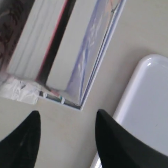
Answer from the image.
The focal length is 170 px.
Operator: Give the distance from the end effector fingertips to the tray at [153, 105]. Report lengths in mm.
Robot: About 211 millimetres.
